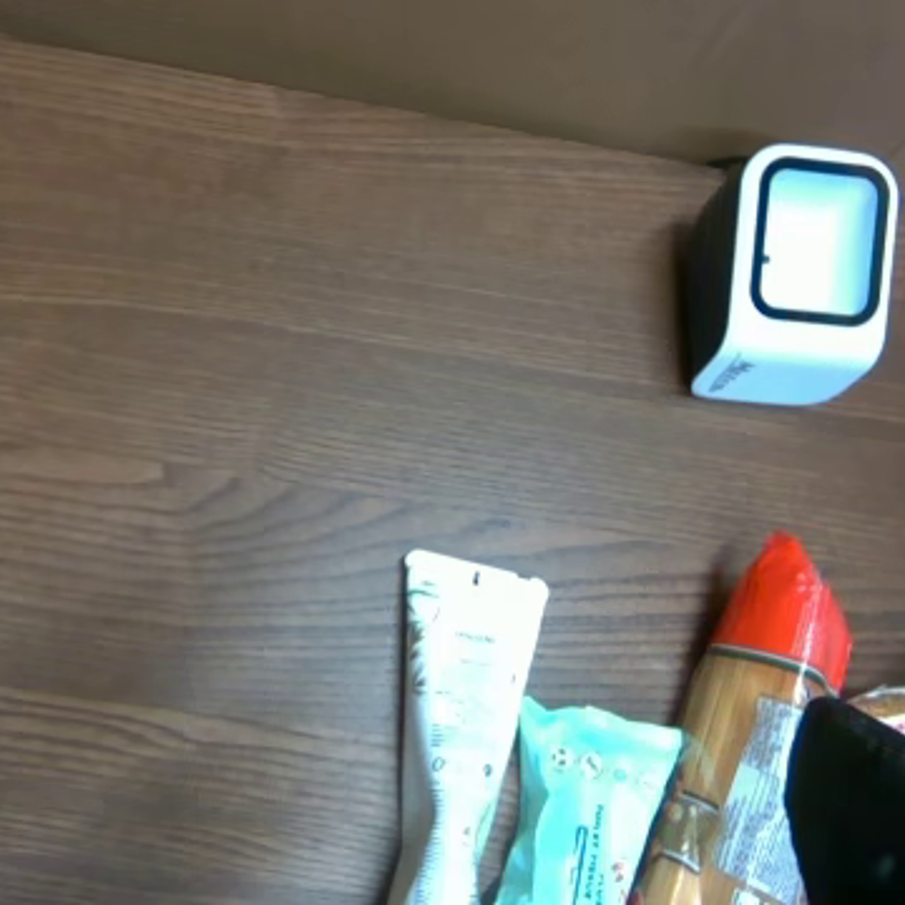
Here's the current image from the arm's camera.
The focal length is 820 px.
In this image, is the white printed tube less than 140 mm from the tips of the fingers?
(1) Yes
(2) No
(2) No
